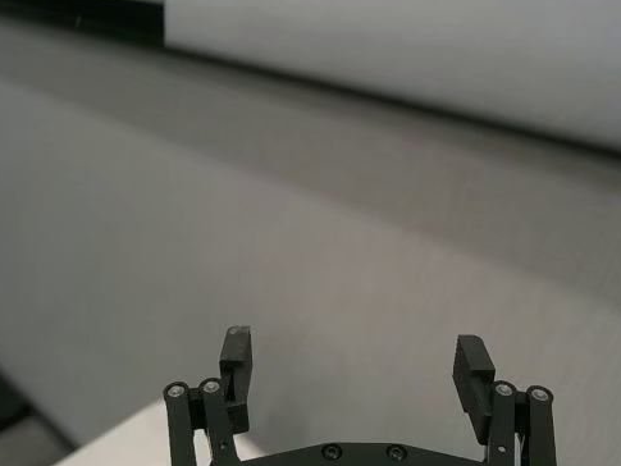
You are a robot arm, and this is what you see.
The depth of pixel x=521, y=333 is 474 mm.
Looking through the camera, pixel x=578, y=252 is about 423 mm away.
The distance between the lens and pixel x=341, y=279 is 558 mm.
The depth of pixel x=406, y=220 is 493 mm.
